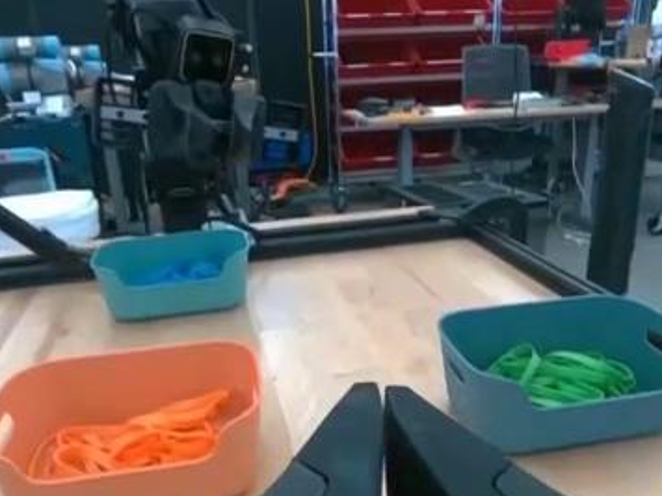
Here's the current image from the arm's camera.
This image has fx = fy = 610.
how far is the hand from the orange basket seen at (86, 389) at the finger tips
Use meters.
about 0.330 m
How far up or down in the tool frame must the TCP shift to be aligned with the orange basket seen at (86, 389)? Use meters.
0.132 m down
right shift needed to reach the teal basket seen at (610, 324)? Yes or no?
yes
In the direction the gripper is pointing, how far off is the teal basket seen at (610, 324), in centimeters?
about 31.2 cm
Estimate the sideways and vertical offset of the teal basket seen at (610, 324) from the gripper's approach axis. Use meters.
0.195 m right / 0.111 m down
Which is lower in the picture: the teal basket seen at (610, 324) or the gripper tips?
the gripper tips
